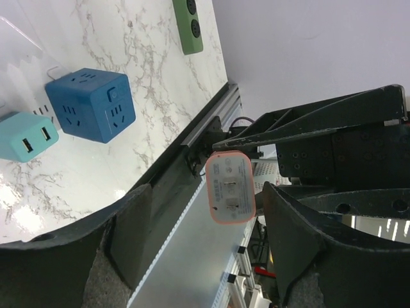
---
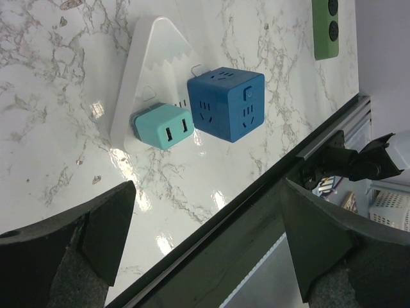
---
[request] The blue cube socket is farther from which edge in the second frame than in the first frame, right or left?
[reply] Left.
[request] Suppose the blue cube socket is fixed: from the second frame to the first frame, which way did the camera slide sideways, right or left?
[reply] Right.
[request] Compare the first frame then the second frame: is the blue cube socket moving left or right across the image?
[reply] Right.
